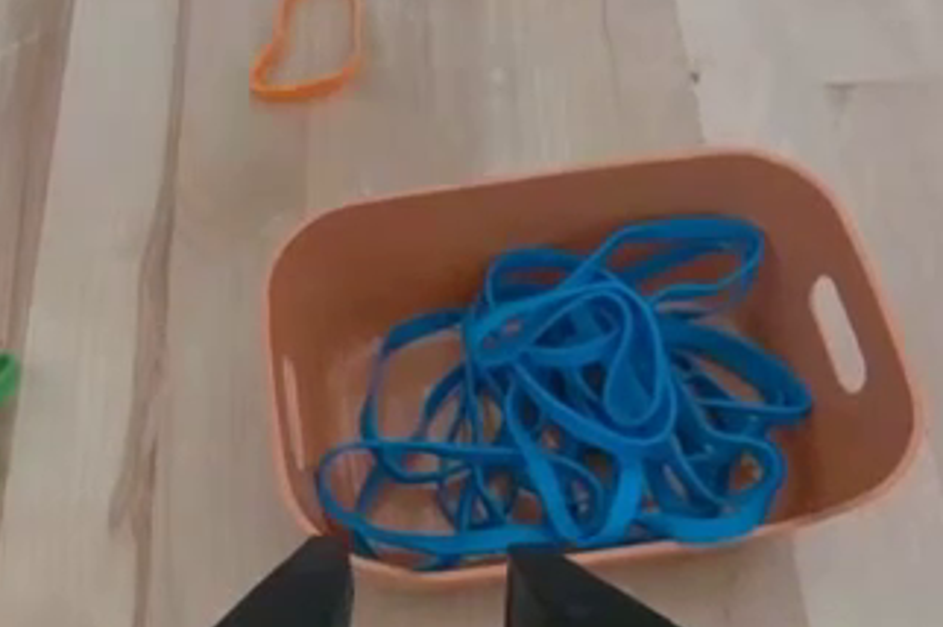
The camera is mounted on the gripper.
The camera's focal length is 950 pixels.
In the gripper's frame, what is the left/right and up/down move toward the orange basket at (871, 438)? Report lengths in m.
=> right: 0.120, down: 0.034
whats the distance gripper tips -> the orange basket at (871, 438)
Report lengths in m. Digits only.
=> 0.176
